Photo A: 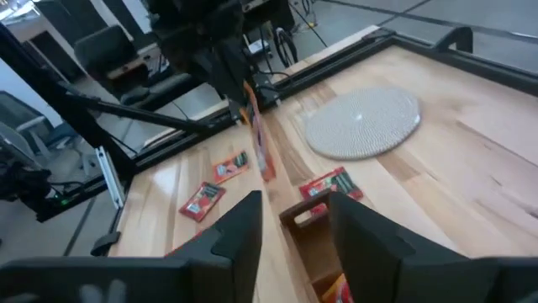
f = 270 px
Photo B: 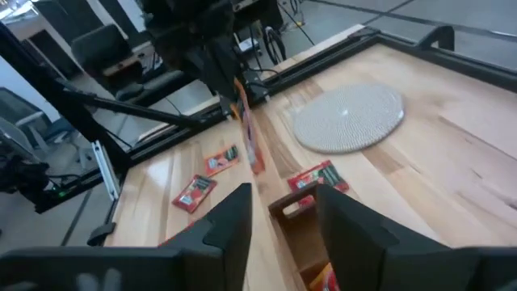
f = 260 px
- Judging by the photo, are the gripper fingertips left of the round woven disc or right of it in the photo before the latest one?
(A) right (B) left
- (B) left
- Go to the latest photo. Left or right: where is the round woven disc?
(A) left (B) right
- (B) right
